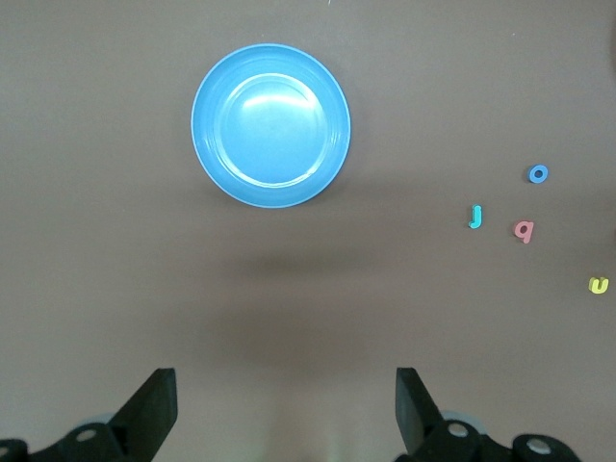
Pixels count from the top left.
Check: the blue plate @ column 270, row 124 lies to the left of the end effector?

yes

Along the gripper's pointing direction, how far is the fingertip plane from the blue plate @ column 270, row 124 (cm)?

Roughly 33.4cm ahead of the tips.

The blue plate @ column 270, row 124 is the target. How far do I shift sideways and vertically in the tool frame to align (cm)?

Move the gripper 4.2cm left and 17.6cm up.

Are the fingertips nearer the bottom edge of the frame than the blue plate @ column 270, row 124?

Yes.

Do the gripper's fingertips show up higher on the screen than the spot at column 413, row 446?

Yes.

